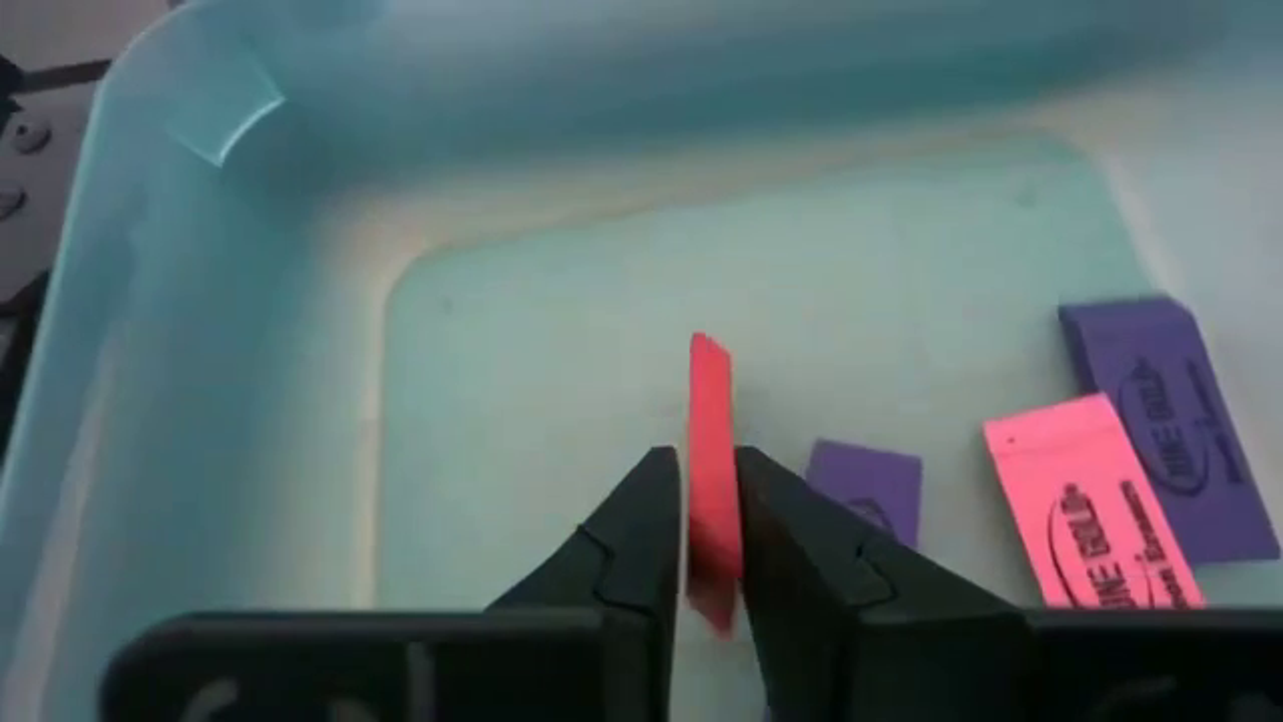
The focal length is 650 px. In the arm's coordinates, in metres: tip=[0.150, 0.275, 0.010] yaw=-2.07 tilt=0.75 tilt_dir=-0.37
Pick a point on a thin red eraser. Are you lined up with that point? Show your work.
Thin red eraser: at (712, 462)
Spot straight below the gripper: (706, 479)
Error right in the picture ≈ 0.001 m
Error up in the picture ≈ 0.000 m
Picture right, in the arm's axes = (cos(yaw), sin(yaw)) = (cos(-2.07), sin(-2.07)) = (-0.479, -0.878)
Picture up, in the arm's axes = (-sin(yaw), cos(yaw)) = (0.878, -0.479)
Move = error right × picture right + error up × picture up = 0.001 × (-0.479, -0.878) + 0.000 × (0.878, -0.479) = (0.000, -0.001) m
Target = tip + move = (0.150, 0.275) + (0.000, -0.001) = (0.150, 0.274) m
Distance to move = √(0.000² + (-0.001)²) = 0.001 m
Lined up (within 0.02 m)? 0.001 < 0.02, so yes
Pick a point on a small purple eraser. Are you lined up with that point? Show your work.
Small purple eraser: at (867, 492)
Spot straight below the gripper: (706, 479)
Error right in the picture ≈ 0.028 m
Error up in the picture ≈ -0.002 m
Picture right, in the arm's axes = (cos(yaw), sin(yaw)) = (cos(-2.07), sin(-2.07)) = (-0.479, -0.878)
Picture up, in the arm's axes = (-sin(yaw), cos(yaw)) = (0.878, -0.479)
Move = error right × picture right + error up × picture up = 0.028 × (-0.479, -0.878) + (-0.002) × (0.878, -0.479) = (-0.015, -0.024) m
Target = tip + move = (0.150, 0.275) + (-0.015, -0.024) = (0.135, 0.251) m
Distance to move = √((-0.015)² + (-0.024)²) = 0.028 m
Lined up (within 0.02 m)? 0.028 ≥ 0.02, so no
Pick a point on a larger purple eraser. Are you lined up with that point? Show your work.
Larger purple eraser: at (1167, 410)
Spot straight below the gripper: (706, 479)
Error right in the picture ≈ 0.081 m
Error up in the picture ≈ 0.011 m
Picture right, in the arm's axes = (cos(yaw), sin(yaw)) = (cos(-2.07), sin(-2.07)) = (-0.479, -0.878)
Picture up, in the arm's axes = (-sin(yaw), cos(yaw)) = (0.878, -0.479)
Move = error right × picture right + error up × picture up = 0.081 × (-0.479, -0.878) + 0.011 × (0.878, -0.479) = (-0.029, -0.076) m
Target = tip + move = (0.150, 0.275) + (-0.029, -0.076) = (0.121, 0.199) m
Distance to move = √((-0.029)² + (-0.076)²) = 0.081 m
Lined up (within 0.02 m)? 0.081 ≥ 0.02, so no
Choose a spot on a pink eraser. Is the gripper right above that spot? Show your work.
Pink eraser: at (1081, 526)
Spot straight below the gripper: (706, 479)
Error right in the picture ≈ 0.062 m
Error up in the picture ≈ -0.009 m
Picture right, in the arm's axes = (cos(yaw), sin(yaw)) = (cos(-2.07), sin(-2.07)) = (-0.479, -0.878)
Picture up, in the arm's axes = (-sin(yaw), cos(yaw)) = (0.878, -0.479)
Move = error right × picture right + error up × picture up = 0.062 × (-0.479, -0.878) + (-0.009) × (0.878, -0.479) = (-0.038, -0.050) m
Target = tip + move = (0.150, 0.275) + (-0.038, -0.050) = (0.112, 0.225) m
Distance to move = √((-0.038)² + (-0.050)²) = 0.063 m
Lined up (within 0.02 m)? 0.063 ≥ 0.02, so no
